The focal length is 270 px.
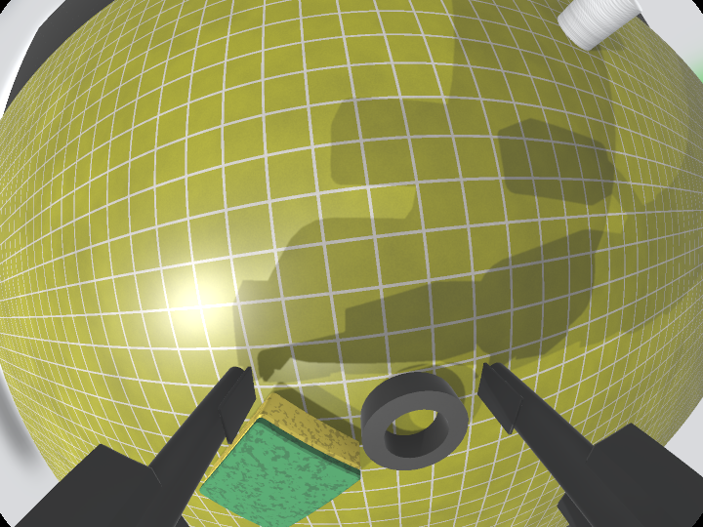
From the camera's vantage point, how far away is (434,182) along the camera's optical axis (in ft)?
0.382

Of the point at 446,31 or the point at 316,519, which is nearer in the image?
the point at 446,31

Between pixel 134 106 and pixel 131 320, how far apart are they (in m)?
0.136

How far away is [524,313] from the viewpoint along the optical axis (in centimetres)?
12.2

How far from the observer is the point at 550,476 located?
13.4 cm

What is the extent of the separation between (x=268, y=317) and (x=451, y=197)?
0.337ft

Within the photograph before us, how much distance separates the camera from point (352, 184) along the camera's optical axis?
0.117 m

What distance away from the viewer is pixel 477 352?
0.403 ft

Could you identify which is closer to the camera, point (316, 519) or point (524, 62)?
point (524, 62)

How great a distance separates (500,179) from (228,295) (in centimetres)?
14.6

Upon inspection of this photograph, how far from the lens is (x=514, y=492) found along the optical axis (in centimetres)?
13.4

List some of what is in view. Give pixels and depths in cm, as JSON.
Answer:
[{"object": "sponge", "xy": [282, 466], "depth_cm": 9.7}]

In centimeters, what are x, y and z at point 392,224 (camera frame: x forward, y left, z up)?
(11.8, -1.9, 1.7)

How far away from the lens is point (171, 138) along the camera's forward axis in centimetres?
11.4

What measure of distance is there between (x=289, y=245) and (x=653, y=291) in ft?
0.944

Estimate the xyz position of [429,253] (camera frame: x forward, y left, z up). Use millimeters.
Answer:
(119, -35, 5)

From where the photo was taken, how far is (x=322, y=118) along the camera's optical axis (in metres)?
0.114
